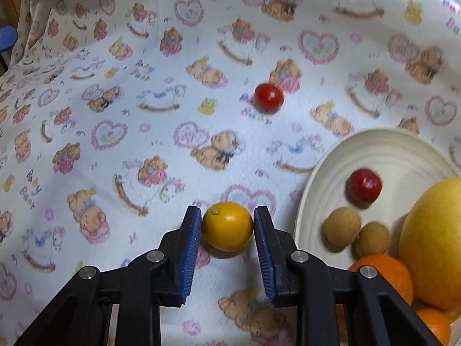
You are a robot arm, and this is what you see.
the depth move for the yellow tomato at 227,225 to reach the red tomato at 269,95, relative to the camera, is farther
The way the red tomato at 269,95 must go, vertically in the frame, to land at the yellow tomato at 227,225 is down.
the on-screen vertical direction for getting the red tomato at 269,95 to the cream plate at 408,165 is down
Left/right direction to push the cream plate at 408,165 to the yellow tomato at 227,225: left.
Carrying the red tomato at 269,95 to the cream plate at 408,165 means a horizontal move to the right in the frame.
